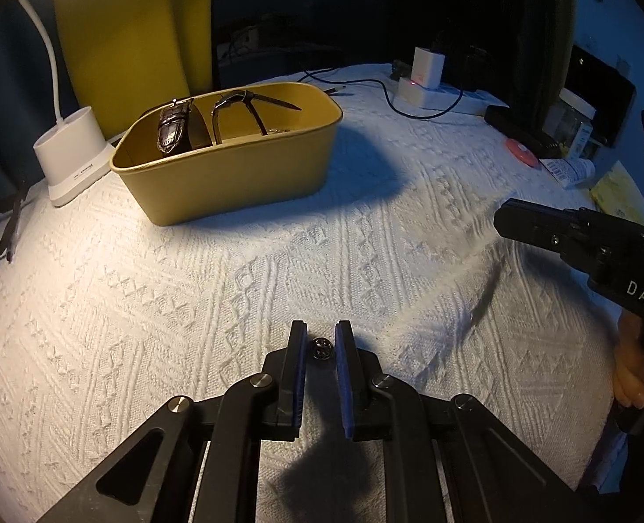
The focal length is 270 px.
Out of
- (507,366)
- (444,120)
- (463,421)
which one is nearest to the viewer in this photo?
(463,421)

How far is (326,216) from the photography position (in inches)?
6.96

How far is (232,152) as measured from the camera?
5.41 inches

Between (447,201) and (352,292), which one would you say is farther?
(447,201)

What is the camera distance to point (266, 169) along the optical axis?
0.157 meters

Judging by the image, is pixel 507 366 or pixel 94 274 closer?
pixel 507 366

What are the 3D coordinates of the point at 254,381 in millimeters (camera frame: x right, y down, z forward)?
(-21, 38, 78)

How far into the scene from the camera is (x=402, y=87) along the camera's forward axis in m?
0.327

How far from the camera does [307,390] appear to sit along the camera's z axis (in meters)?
0.112

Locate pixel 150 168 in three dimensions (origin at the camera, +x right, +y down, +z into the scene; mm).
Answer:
(-98, -53, 125)

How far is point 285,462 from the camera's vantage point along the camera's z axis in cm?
9.1

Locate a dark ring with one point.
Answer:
[322,348]

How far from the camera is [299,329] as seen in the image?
0.366 feet

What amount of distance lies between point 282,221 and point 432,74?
30.9cm

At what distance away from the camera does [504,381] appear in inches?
4.34

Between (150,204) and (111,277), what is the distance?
5.7 centimetres

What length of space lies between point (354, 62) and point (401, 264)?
0.502 m

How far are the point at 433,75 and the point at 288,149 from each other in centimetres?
29.0
